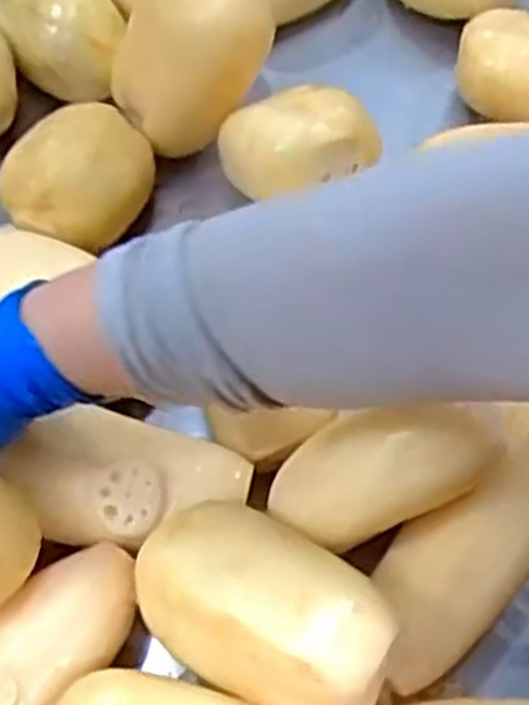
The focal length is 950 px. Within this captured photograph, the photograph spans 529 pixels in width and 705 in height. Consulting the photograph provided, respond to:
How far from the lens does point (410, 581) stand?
430mm

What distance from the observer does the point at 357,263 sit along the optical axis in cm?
34.9

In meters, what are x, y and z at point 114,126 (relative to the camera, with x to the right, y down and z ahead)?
(-0.089, -0.134, 0.598)

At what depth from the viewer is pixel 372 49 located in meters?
0.688

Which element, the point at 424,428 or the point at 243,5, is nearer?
the point at 424,428

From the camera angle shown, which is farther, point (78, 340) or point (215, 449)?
point (215, 449)

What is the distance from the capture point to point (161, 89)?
59.5 cm

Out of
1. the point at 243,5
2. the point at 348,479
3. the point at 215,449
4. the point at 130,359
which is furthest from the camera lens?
the point at 243,5

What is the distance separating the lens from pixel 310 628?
0.386 meters

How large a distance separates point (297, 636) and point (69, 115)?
352 mm

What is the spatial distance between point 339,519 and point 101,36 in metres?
0.361

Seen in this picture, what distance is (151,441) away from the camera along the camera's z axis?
19.55 inches

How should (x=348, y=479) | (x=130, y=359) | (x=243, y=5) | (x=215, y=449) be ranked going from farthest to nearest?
1. (x=243, y=5)
2. (x=215, y=449)
3. (x=348, y=479)
4. (x=130, y=359)

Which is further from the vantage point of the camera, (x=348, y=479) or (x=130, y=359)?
(x=348, y=479)

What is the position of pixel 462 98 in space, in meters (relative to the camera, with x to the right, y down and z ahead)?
(0.133, -0.169, 0.644)

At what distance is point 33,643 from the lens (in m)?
0.434

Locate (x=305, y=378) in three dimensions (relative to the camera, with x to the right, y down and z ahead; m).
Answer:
(0.016, 0.011, 0.371)

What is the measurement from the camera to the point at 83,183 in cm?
57.1

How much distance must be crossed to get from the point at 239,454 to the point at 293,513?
61 millimetres

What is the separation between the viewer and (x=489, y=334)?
32.5 centimetres

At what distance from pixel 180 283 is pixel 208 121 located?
0.259m

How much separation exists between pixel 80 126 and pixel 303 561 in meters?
0.309

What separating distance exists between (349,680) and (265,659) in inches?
1.46
